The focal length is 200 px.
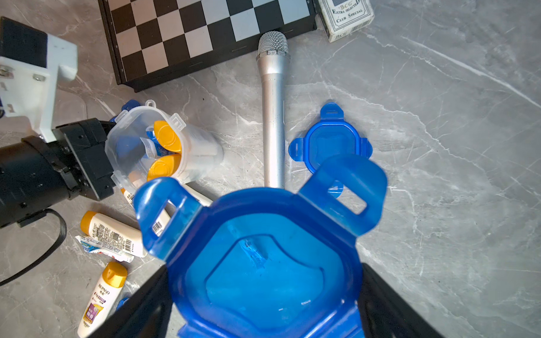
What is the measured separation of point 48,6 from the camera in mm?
338

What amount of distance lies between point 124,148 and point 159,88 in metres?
0.172

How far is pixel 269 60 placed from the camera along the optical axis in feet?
0.872

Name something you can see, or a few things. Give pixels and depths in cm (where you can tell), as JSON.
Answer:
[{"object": "glossy blue four-tab plastic lid", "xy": [263, 242]}, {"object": "veined grey counter", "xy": [447, 142], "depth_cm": 29.7}, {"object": "clear plastic cup", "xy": [199, 154]}]

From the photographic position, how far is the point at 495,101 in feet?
0.952

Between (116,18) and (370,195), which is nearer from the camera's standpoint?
(370,195)

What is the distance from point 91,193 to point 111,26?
0.263 meters

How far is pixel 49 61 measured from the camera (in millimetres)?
163

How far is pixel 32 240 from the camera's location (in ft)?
1.177

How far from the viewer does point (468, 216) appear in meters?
0.300

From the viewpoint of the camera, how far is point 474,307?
0.305 meters

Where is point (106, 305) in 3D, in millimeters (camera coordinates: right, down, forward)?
(-270, 209, 325)

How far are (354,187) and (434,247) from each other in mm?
323

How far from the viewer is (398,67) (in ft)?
0.976

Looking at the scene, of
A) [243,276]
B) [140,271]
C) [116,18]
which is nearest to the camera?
[243,276]

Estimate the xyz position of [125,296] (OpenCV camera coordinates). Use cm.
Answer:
(-25.5, 20.8, 34.7)

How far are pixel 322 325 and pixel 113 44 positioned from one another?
1.357ft

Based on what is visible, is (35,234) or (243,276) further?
(35,234)
